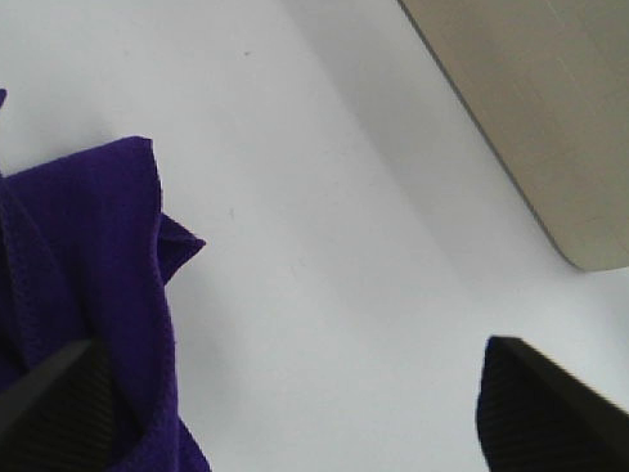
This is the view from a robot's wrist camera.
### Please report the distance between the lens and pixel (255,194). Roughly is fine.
0.31m

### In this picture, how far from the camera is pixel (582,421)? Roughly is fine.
0.09m

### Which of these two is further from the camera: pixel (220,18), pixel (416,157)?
pixel (416,157)

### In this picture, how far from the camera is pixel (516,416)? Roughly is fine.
0.11m

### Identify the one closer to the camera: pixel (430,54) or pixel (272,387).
pixel (272,387)

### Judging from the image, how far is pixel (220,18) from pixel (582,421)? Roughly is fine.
0.29m

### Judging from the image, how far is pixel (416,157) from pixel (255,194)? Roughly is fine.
0.12m

